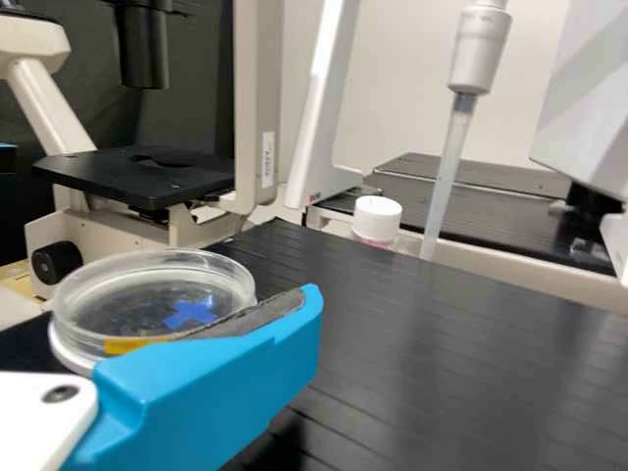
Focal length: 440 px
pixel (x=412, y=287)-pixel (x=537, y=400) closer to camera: pixel (x=537, y=400)
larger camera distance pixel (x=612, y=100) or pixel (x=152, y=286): pixel (x=612, y=100)
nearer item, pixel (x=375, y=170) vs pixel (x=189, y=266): pixel (x=189, y=266)
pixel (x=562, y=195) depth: 55.7 cm
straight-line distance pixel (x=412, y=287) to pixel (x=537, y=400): 9.8 cm
